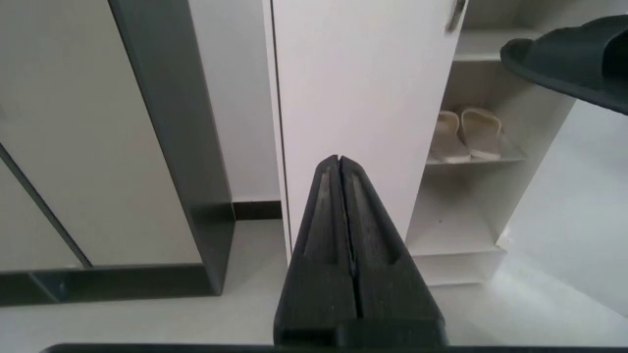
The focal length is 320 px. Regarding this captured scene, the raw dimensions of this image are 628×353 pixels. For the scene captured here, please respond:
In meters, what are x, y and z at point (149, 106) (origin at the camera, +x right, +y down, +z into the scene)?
(-0.235, -0.110, 0.462)

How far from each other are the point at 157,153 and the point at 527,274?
90.1cm

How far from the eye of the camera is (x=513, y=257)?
74.0cm

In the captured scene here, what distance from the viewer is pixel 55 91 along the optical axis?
1.447 ft

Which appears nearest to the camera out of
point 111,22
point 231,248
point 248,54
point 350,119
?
point 111,22

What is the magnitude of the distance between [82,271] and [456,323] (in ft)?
2.759

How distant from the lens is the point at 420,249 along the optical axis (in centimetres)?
71.2

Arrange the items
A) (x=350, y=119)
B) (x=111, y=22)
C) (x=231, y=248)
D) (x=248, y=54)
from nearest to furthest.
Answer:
(x=111, y=22)
(x=350, y=119)
(x=248, y=54)
(x=231, y=248)

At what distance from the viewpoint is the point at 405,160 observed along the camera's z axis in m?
0.542

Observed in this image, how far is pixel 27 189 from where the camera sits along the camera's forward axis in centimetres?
54.2

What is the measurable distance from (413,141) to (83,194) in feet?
1.870

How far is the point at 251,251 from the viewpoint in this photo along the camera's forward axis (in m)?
0.875

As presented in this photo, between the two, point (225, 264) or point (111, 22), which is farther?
point (225, 264)

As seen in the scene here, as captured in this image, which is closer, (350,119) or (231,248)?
(350,119)

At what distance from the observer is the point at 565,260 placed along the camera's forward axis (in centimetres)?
61.9

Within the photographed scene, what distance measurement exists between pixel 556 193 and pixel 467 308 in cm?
34.0

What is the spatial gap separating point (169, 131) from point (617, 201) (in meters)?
0.741

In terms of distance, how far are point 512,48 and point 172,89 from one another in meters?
0.520

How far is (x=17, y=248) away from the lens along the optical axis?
0.629 metres

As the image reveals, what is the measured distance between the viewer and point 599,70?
32.8cm

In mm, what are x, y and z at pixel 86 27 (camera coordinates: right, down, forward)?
(-279, -192, 394)

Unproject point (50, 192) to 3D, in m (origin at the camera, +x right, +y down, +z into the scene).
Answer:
(-0.451, 0.017, 0.550)

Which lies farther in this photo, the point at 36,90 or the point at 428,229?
the point at 428,229
